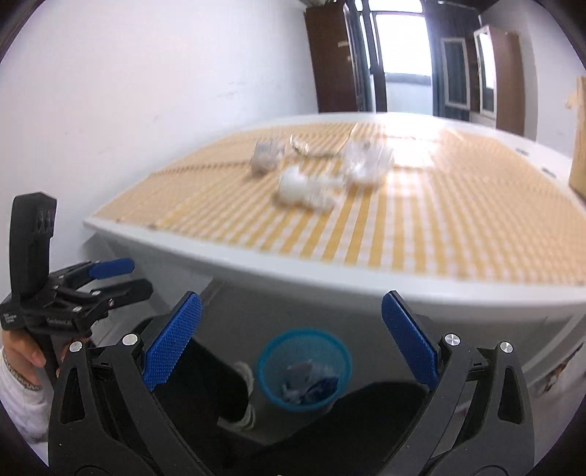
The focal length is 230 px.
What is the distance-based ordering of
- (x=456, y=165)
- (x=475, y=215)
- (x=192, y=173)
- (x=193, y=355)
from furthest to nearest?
1. (x=192, y=173)
2. (x=193, y=355)
3. (x=456, y=165)
4. (x=475, y=215)

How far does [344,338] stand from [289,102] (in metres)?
1.76

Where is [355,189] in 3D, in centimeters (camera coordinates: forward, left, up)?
(30.5, -9.0, 5.9)

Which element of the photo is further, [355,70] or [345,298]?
[355,70]

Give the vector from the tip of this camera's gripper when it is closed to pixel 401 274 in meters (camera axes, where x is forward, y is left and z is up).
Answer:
(0.040, -0.091, 0.001)

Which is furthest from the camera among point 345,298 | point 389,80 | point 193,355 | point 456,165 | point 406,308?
point 389,80

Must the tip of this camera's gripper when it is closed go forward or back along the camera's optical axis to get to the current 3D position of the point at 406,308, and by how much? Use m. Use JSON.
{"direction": "back", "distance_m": 0.041}

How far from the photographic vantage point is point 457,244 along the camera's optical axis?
7.12 inches

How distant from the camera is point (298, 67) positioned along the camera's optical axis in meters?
1.73

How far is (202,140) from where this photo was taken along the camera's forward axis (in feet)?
3.11

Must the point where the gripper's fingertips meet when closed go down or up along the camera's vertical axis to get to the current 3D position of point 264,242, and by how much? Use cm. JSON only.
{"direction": "up", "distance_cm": 2.5}

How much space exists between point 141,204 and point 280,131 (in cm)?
57.9

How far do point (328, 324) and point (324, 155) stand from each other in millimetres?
726

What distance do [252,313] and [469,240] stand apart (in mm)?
984

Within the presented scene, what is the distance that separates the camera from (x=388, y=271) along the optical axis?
0.573 feet

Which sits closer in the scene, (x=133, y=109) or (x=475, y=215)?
(x=475, y=215)

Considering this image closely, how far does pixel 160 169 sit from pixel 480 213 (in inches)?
33.95

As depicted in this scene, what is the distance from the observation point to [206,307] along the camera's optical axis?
3.481 feet

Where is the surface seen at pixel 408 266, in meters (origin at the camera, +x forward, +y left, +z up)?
(0.174, -0.102, -0.030)

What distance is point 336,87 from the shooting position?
2.08m

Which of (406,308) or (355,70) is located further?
(355,70)

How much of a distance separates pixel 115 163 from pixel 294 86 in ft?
5.57

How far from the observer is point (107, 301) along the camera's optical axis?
0.11 metres

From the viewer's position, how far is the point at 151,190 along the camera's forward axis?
489 millimetres

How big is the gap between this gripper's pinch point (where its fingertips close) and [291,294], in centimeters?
7.2

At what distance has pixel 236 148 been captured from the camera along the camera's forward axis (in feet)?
2.19

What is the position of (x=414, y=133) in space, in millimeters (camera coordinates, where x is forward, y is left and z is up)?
(583, -389, 309)
